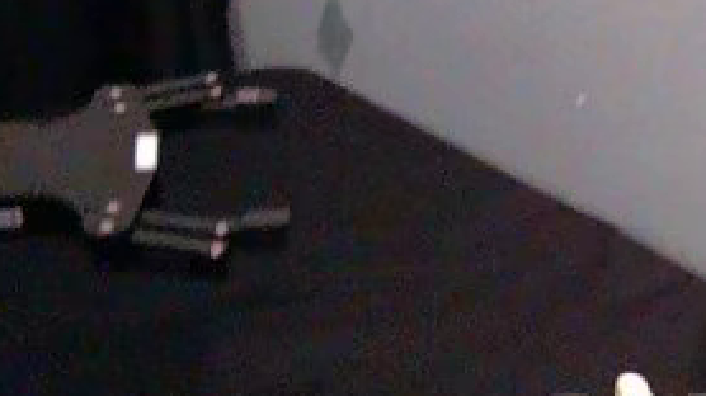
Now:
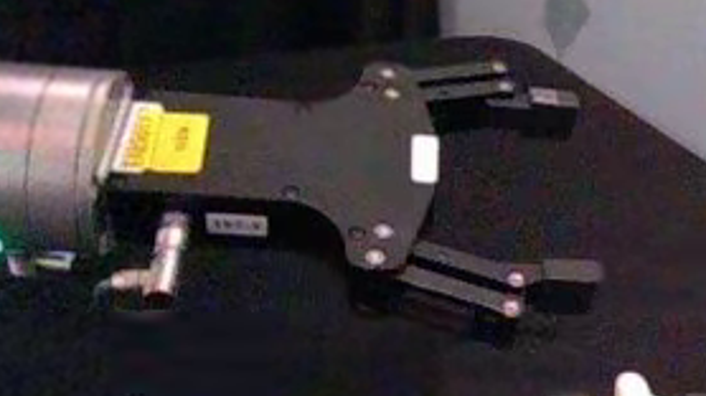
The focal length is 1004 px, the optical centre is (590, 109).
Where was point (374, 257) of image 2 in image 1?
[105, 227]
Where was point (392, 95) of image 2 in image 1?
[120, 108]
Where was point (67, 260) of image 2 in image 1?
out of view
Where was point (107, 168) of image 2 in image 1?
out of view
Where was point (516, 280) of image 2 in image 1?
[221, 230]
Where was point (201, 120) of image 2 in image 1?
out of view
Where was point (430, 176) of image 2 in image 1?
[151, 163]
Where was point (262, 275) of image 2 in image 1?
[57, 288]
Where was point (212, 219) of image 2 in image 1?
out of view
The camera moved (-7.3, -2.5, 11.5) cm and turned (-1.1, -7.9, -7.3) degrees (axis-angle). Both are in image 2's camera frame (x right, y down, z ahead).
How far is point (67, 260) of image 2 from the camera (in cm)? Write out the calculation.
Same point in image 1: out of view, so can't triangulate
Depth ≈ 33.3 cm
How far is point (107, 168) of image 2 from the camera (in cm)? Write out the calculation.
Same point in image 1: out of view, so can't triangulate
Depth ≈ 29.3 cm
